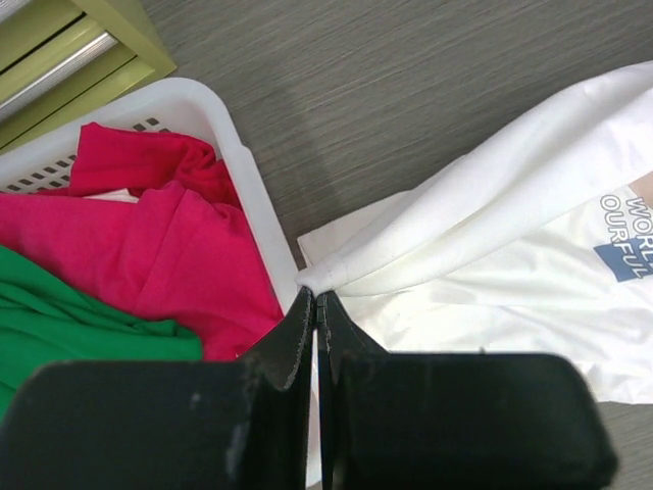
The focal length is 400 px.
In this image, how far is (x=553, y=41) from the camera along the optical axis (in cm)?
32.0

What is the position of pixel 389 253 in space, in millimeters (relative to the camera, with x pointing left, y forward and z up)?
(-25, 160, -2)

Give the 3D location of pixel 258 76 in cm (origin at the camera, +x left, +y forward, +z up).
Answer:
(6.1, 35.2, 15.1)

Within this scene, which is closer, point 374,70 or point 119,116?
point 119,116

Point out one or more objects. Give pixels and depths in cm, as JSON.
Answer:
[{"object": "red t-shirt", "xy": [138, 157], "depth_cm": 26.5}, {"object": "magenta t-shirt", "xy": [174, 265], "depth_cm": 25.4}, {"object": "green t-shirt", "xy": [71, 311], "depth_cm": 25.2}]

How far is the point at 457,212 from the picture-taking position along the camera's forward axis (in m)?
0.17

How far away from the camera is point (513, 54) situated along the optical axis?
32.4cm

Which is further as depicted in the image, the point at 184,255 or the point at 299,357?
the point at 184,255

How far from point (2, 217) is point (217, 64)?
0.685ft

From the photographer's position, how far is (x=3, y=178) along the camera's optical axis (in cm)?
26.9

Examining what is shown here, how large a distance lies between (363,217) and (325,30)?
0.17m

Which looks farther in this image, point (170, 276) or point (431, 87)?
point (431, 87)

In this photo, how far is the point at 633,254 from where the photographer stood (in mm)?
307

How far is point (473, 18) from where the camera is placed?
1.080ft

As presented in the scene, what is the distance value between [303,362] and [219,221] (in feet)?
0.61

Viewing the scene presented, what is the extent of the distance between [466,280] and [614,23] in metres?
0.23

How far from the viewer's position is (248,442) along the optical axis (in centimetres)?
3.3

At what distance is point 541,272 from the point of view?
0.31 metres
